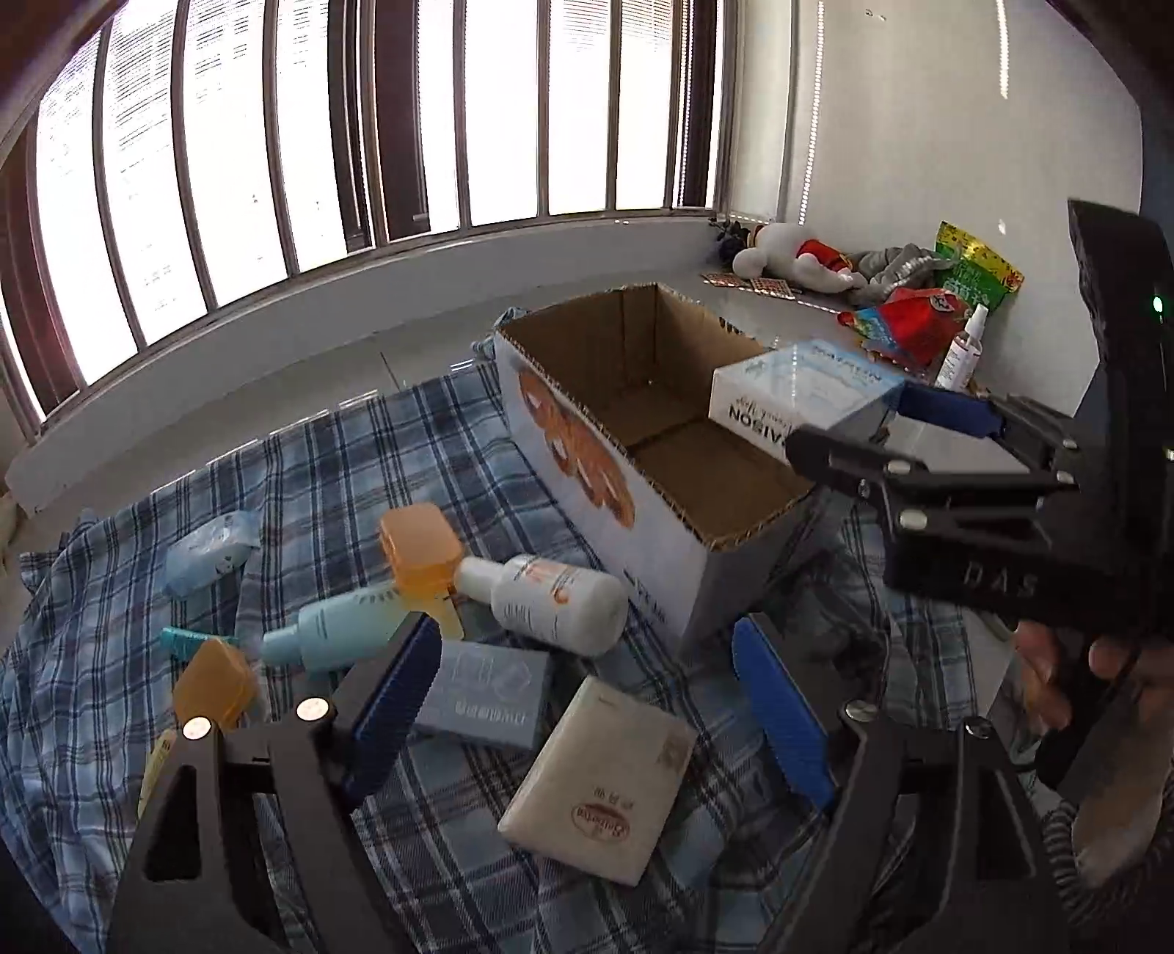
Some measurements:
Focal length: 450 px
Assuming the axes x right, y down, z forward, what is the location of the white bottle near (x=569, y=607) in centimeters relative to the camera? -0.8, 4.7, 18.7
